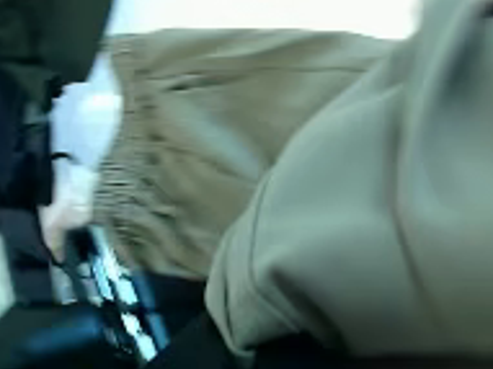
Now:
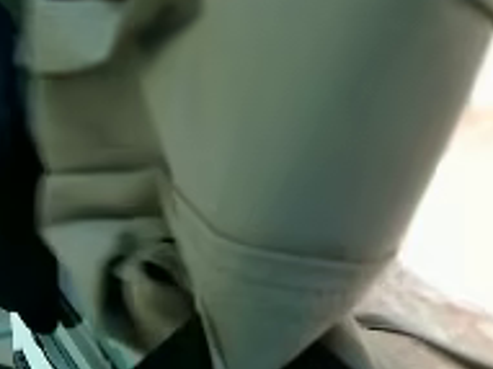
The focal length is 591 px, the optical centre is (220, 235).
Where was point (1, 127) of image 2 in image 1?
[10, 165]
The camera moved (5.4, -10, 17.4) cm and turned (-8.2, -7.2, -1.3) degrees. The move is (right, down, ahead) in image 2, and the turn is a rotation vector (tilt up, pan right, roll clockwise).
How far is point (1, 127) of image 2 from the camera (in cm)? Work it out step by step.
Match in image 1: (10, 165)
Lens distortion: small
Corrected for the turn = (10, 165) rotated by (8.2, 7.2, 1.3) degrees = (89, 77)
Parallax in x = 89 - 1 = 88 px
Pixels from centre = 89 - 220 = -131 px
Depth = (focal length * move right - pixels from centre * move ahead) / parallax = (591 * 5.4 - (-131) * 17.4) / 88 = (3191.4 - (-2279.4)) / 88 = 5470.8 / 88 = 62.2 cm
